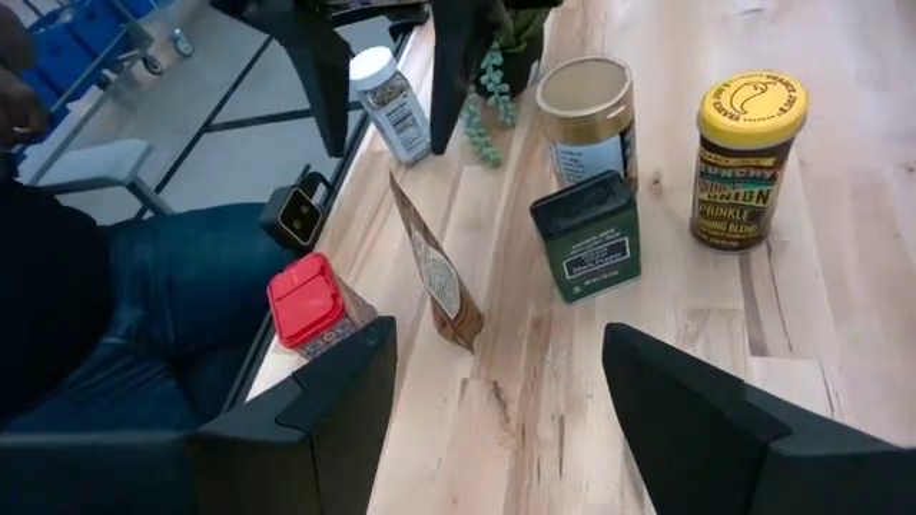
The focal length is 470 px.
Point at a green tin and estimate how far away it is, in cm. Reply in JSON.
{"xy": [587, 219], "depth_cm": 26.4}
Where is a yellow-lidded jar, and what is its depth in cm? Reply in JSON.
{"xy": [754, 105], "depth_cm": 23.5}
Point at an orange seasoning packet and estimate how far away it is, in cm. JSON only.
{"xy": [455, 312], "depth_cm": 30.0}
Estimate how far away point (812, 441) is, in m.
0.06
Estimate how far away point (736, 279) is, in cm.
29.8
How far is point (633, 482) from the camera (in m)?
0.26
